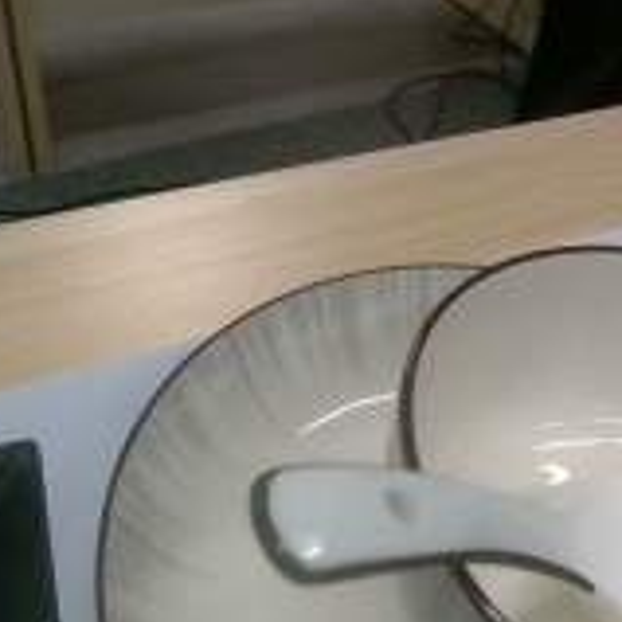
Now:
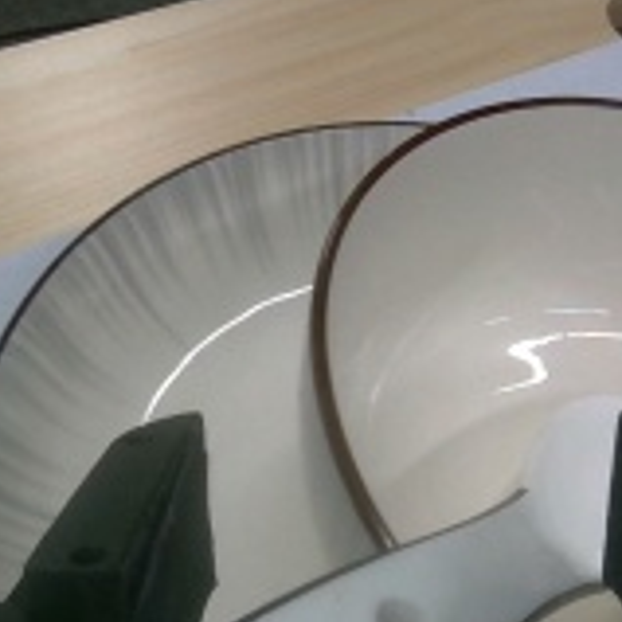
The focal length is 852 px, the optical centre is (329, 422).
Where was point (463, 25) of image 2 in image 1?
[536, 195]
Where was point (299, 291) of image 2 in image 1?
[380, 397]
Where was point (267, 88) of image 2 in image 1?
[364, 238]
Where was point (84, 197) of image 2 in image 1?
[203, 317]
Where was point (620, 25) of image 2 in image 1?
out of view
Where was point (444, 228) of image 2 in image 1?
[508, 342]
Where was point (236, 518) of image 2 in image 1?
hidden
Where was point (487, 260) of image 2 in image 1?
[543, 371]
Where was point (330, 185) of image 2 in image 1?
[416, 314]
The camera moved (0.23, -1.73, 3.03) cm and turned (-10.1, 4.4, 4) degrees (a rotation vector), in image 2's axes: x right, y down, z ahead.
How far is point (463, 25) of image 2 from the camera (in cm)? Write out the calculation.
Same point in image 1: (536, 195)
Lens distortion: small
With the camera's turn undone = (536, 195) rotated by (10.1, -4.4, -4) degrees = (457, 17)
Disparity in y = 17 - 25 = -8 px, too small to triangulate
Depth ≈ 32.1 cm
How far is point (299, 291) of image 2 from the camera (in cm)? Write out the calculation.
Same point in image 1: (380, 397)
Lens distortion: small
With the camera's turn undone = (380, 397) rotated by (10.1, -4.4, -4) degrees = (308, 243)
Disparity in y = 243 - 291 = -48 px
Pixels from centre = 243 - 422 = -179 px
Depth = (focal length × move down - pixels from centre × move ahead) / disparity = (852 × (-1.73) - (-179) × 3.03) / (-48) = (-1473.96 - (-542.37)) / (-48) = -931.59 / (-48) = 19.4 cm
